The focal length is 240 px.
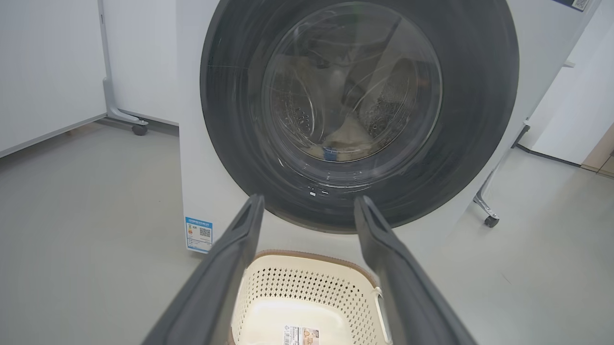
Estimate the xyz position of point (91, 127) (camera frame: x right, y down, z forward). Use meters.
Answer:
(-1.003, -0.208, 1.058)

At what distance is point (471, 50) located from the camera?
1.020 feet

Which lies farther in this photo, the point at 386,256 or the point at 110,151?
the point at 110,151

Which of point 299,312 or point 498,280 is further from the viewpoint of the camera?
point 498,280

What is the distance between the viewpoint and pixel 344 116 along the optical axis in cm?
44.5

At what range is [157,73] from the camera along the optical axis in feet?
3.137

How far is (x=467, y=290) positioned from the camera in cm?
72.3

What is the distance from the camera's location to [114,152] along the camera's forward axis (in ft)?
3.063

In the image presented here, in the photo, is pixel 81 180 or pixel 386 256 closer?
pixel 386 256

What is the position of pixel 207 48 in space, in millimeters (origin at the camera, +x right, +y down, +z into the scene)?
(-136, -170, 316)

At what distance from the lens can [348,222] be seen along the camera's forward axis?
457 millimetres

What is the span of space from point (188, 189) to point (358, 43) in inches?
16.52

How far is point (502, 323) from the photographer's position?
25.13 inches

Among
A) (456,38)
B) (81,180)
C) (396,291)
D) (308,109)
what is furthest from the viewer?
(81,180)

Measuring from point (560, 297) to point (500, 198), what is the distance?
2.166ft

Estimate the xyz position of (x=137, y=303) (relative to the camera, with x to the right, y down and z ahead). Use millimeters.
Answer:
(-363, 281, 496)

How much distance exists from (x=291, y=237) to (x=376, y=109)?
1.083ft

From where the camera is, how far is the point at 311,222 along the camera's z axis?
469mm

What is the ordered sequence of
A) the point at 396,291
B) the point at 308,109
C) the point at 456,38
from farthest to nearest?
1. the point at 308,109
2. the point at 456,38
3. the point at 396,291

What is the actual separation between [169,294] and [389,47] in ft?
2.175

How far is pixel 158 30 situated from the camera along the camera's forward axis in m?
0.864

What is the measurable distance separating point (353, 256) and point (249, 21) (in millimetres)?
518

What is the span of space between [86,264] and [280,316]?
0.470 meters
